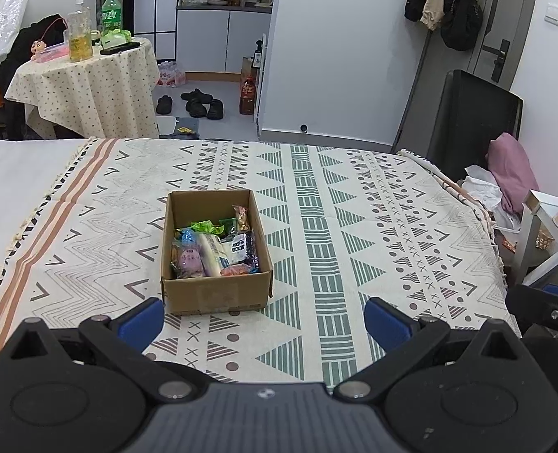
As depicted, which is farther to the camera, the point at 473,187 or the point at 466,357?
the point at 473,187

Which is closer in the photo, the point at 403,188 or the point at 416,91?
the point at 403,188

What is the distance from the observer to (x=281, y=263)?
21.55 inches

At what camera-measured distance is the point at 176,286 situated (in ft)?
1.24

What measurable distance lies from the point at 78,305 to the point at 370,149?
73.58 inches

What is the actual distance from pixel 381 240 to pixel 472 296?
9.27 inches

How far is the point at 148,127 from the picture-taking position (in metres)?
1.05

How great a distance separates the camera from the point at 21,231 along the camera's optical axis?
0.49 m

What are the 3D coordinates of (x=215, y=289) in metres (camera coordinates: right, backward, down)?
(-0.084, -0.398, 0.083)

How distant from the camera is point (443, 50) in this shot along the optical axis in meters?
1.29

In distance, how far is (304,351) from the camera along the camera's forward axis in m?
0.43

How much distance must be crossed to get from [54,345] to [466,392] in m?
0.10

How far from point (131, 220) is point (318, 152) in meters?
0.56

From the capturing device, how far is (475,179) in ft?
2.68

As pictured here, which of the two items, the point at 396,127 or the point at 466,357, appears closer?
the point at 466,357

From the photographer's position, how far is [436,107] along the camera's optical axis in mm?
1436

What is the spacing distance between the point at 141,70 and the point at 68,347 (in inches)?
43.17

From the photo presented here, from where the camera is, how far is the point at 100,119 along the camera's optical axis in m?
0.86

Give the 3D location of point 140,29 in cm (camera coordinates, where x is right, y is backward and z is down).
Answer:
(-145.1, -252.1, -210.9)

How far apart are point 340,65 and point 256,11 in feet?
4.20

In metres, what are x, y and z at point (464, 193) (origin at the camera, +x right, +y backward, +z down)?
(0.537, -0.767, -0.096)

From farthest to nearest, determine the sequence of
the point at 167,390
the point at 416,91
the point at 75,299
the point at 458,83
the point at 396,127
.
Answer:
the point at 396,127 > the point at 416,91 > the point at 458,83 > the point at 75,299 > the point at 167,390

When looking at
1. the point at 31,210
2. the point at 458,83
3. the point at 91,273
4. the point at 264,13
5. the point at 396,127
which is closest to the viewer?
the point at 91,273
